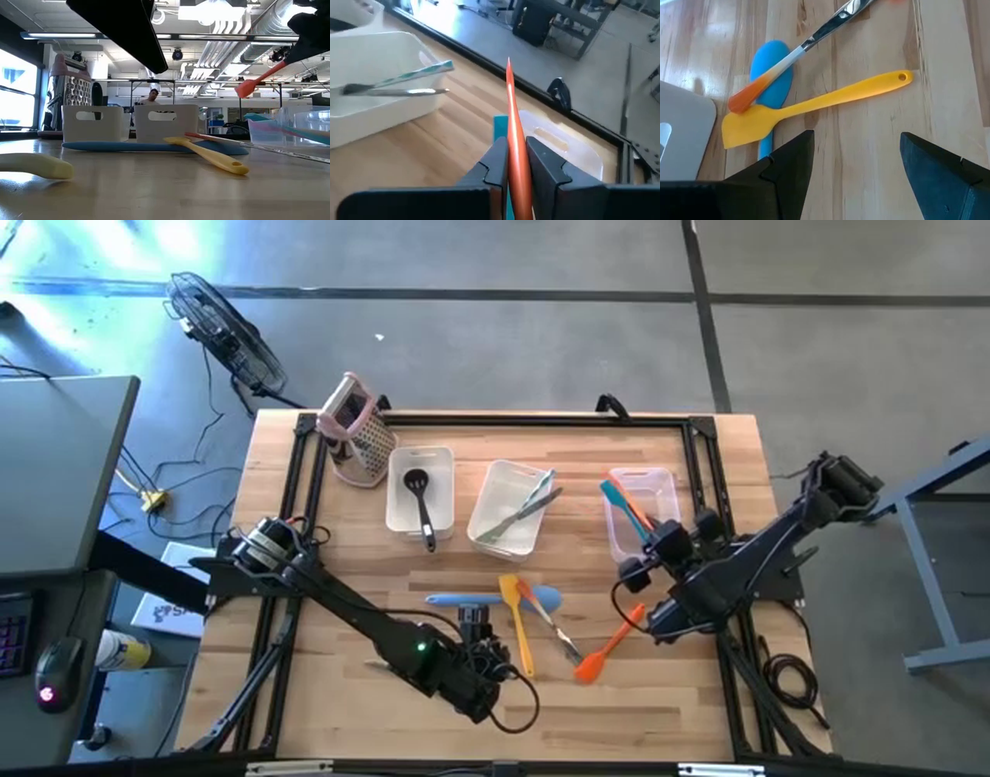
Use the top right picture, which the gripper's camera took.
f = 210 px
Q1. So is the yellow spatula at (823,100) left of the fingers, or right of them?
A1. left

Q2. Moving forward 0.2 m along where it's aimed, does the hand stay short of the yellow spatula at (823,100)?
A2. No.

